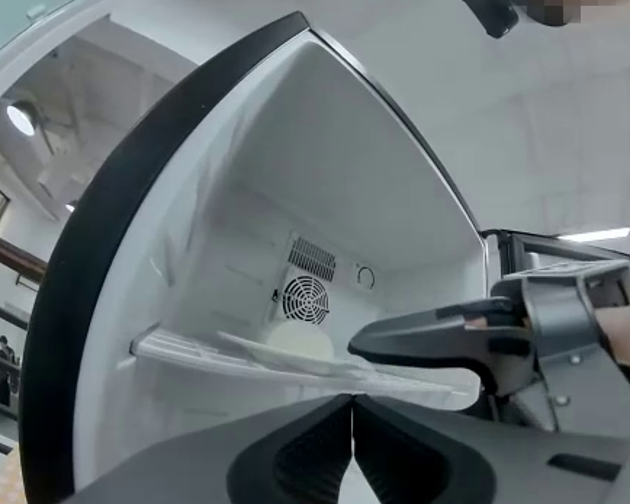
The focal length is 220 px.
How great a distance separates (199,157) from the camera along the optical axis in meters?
0.083

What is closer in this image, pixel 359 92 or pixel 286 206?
pixel 359 92

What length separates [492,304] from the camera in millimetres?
99

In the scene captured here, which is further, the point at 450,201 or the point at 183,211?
the point at 450,201

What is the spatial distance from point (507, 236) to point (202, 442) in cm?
41.6

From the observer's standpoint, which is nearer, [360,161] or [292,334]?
[292,334]

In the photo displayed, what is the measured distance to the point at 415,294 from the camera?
0.362 m

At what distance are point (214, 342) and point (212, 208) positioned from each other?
0.549 feet

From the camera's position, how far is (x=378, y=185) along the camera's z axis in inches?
10.42

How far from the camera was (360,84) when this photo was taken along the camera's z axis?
171 millimetres

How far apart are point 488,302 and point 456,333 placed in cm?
3.0

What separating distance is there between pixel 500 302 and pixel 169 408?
1.074 ft

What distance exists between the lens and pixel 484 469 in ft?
0.094

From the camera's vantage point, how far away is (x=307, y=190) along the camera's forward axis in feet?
0.999

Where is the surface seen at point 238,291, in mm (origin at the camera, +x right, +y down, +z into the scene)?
(-99, 48, 276)

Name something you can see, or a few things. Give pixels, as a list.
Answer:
- plate [257, 352]

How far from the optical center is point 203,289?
0.252 metres

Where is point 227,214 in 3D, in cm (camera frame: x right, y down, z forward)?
(-11.7, -5.2, 29.1)
